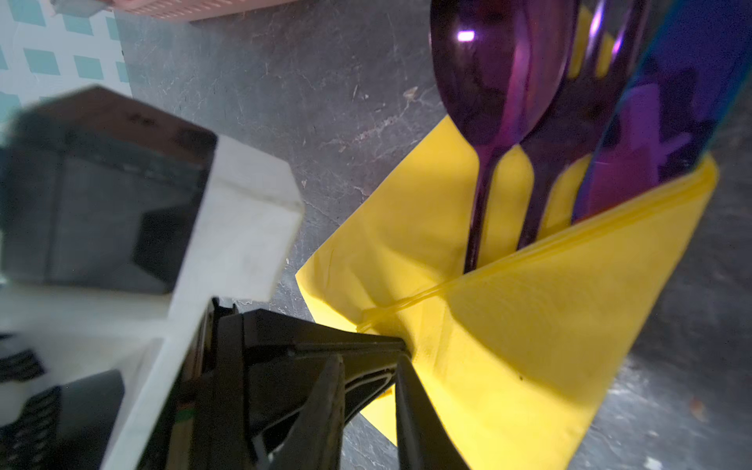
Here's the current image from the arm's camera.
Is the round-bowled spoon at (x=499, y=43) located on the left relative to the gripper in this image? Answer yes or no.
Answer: no
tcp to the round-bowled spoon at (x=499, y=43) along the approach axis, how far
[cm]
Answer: 2.3 cm
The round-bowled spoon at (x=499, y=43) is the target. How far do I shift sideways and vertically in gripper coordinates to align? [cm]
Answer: 3.7 cm right, then 9.7 cm up
